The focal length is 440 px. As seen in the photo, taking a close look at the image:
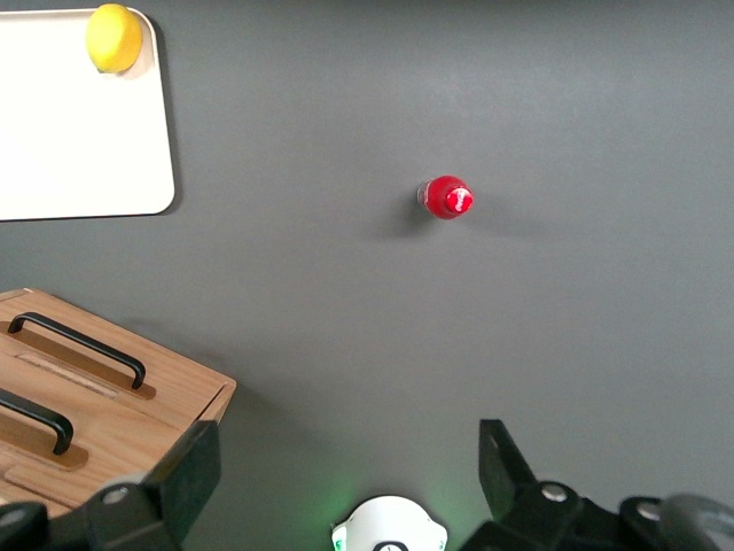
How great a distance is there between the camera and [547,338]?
648 mm

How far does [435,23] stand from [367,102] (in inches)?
5.17

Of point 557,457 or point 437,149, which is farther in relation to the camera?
point 557,457

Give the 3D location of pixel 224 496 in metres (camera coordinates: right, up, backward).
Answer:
(-0.233, -0.347, -0.690)

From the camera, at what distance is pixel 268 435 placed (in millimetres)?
672

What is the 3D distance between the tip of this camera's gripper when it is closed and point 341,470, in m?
0.585

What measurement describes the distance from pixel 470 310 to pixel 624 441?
0.324 metres

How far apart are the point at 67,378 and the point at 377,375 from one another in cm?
38.7

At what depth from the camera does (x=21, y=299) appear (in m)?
0.571

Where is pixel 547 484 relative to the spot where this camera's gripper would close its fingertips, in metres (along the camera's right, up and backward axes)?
(0.048, 0.008, 0.059)

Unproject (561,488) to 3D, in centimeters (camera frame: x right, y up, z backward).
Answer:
(4.1, -4.6, -9.4)

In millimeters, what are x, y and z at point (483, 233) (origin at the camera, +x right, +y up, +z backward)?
(156, 60, -622)

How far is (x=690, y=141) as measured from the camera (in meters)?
0.593

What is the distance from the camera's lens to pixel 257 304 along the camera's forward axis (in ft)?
2.098

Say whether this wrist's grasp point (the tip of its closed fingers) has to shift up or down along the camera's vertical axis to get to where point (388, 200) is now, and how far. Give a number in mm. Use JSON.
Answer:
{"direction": "up", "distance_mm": 158}

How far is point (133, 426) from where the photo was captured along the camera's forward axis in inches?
17.22

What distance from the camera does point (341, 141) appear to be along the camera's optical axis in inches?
23.47

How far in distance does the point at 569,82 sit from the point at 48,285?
77.3 centimetres

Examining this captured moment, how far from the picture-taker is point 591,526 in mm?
90

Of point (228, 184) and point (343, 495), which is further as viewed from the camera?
point (343, 495)

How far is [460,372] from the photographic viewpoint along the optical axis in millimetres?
657

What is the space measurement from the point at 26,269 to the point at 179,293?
215mm

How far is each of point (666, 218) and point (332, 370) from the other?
523mm

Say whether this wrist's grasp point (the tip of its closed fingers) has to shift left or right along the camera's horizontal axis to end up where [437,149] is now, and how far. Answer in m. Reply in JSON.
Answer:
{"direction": "right", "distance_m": 0.098}
